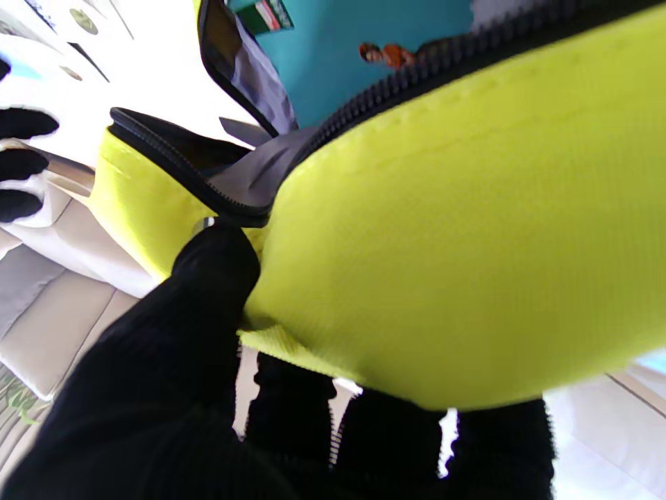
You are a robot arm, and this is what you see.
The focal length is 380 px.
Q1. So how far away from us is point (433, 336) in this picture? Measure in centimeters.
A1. 8.3 cm

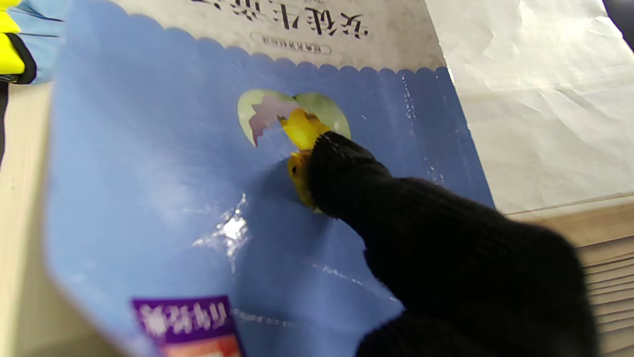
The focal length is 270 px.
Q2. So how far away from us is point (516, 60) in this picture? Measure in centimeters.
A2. 54.8 cm

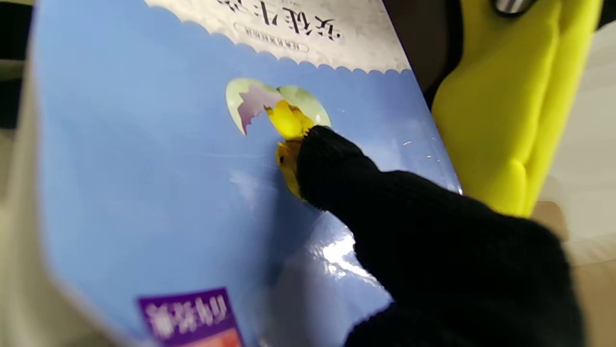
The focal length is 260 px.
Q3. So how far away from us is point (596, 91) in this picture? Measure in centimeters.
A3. 43.1 cm

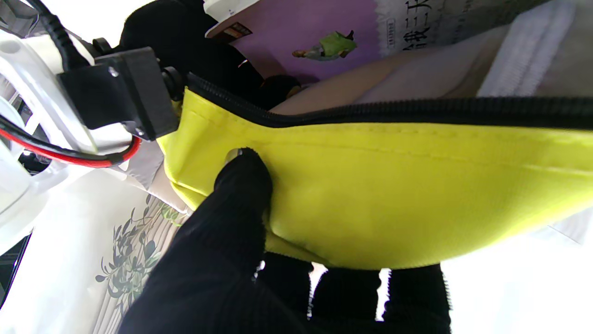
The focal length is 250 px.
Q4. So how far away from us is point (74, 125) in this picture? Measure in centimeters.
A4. 12.4 cm

